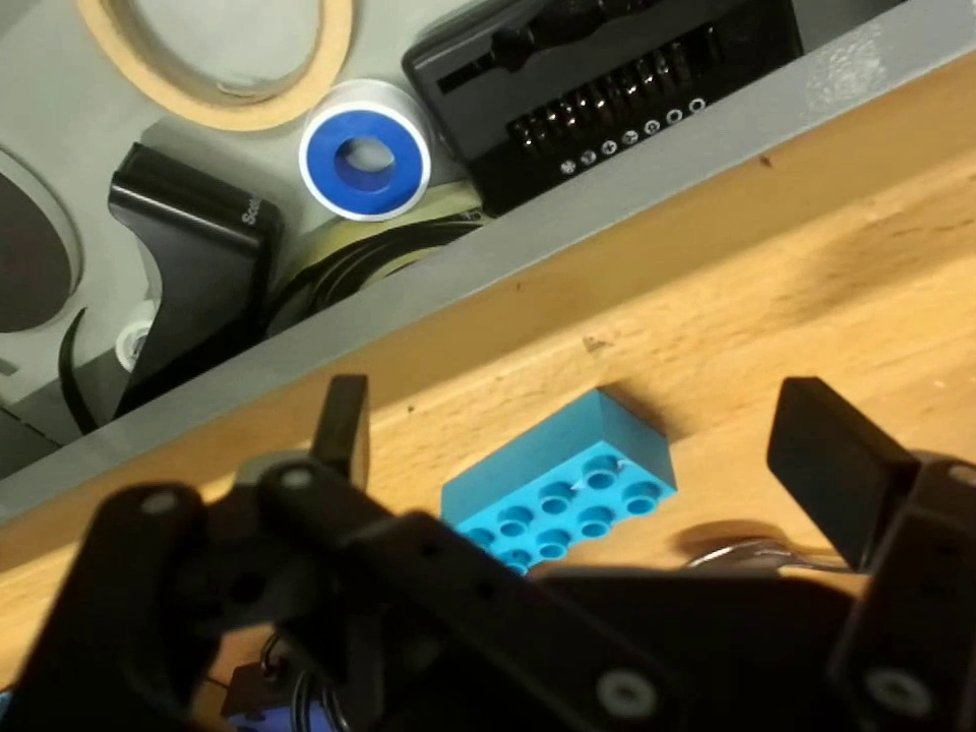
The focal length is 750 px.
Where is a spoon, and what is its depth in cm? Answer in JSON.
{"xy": [745, 554], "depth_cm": 29.7}
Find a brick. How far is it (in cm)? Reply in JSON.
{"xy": [558, 468], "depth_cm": 22.8}
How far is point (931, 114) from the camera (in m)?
0.21
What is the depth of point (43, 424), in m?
0.51
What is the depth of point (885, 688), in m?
0.07
